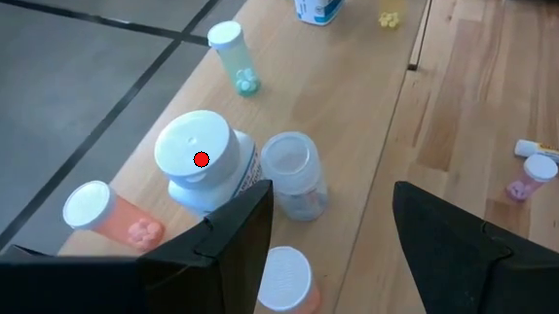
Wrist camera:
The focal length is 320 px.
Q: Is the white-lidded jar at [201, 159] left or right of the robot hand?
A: Left.
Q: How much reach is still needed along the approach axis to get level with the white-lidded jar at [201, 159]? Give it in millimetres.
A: 42 millimeters.
